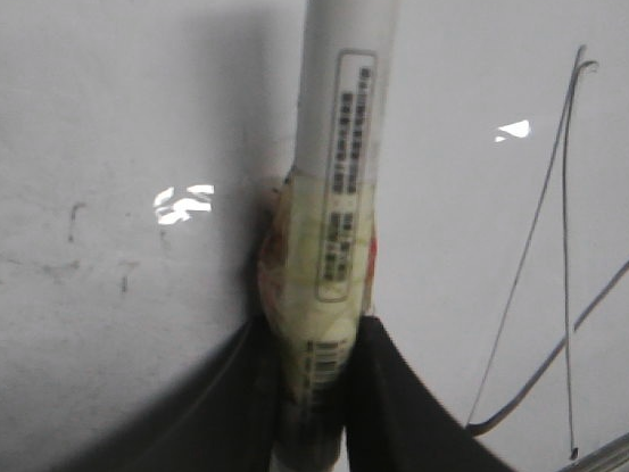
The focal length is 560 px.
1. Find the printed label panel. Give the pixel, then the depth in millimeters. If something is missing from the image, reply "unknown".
x=350, y=119, 77 millimeters
